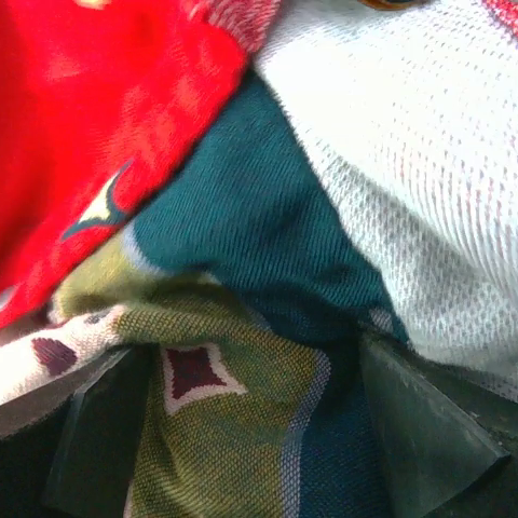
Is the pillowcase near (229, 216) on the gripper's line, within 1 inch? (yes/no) no
